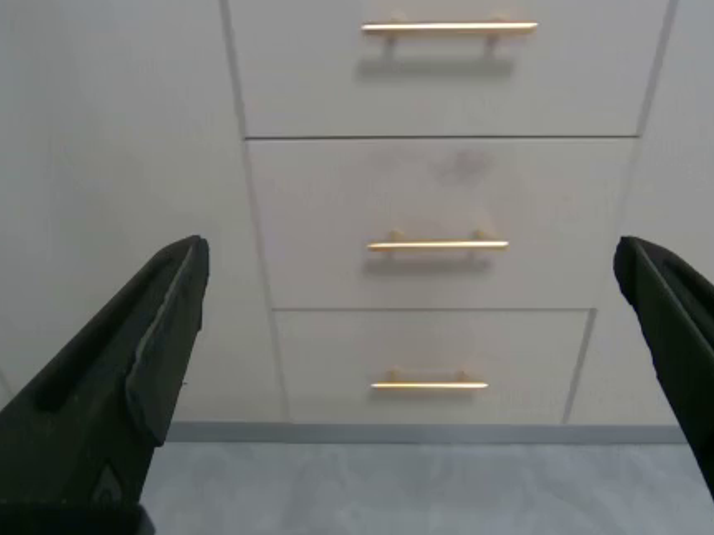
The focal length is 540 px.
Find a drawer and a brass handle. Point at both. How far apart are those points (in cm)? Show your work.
Drawer: at (338, 81), depth ≈ 53.7 cm
Brass handle: at (398, 242), depth ≈ 64.9 cm
Difference in the image plane ≈ 16.8 cm
Depth difference = 64.9 - 53.7 = 11.2 cm
Distance = √(difference in the image plane² + depth difference²) = √(16.8² + 11.2²) = 20.2 cm
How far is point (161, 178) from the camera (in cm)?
59.5
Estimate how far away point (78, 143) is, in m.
0.57
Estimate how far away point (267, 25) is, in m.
0.50
